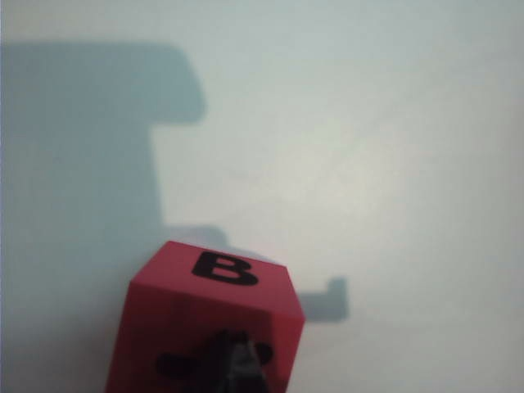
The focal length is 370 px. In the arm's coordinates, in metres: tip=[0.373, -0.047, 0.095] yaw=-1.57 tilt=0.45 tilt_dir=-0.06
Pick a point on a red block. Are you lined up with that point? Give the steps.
Red block: pixel (193, 292)
Going straight down, the gripper lands at: (235, 329)
Offset right in the image ≈ -0.012 m
Offset up in the image ≈ 0.010 m
Image right, in the arm's axes = (cos(yaw), sin(yaw)) = (cos(-1.57), sin(-1.57)) = (0.001, -1.000)
Image up, in the arm's axes = (-sin(yaw), cos(yaw)) = (1.000, 0.001)
Move = offset right × image right + offset up × image up = -0.012 × (0.001, -1.000) + 0.010 × (1.000, 0.001) = (0.010, 0.012) m
Target = tip + move = (0.373, -0.047) + (0.010, 0.012) = (0.383, -0.035) m
Length of the move = √(0.010² + 0.012²) = 0.016 m
Lined up (within 0.02 m)? 0.016 < 0.02, so yes
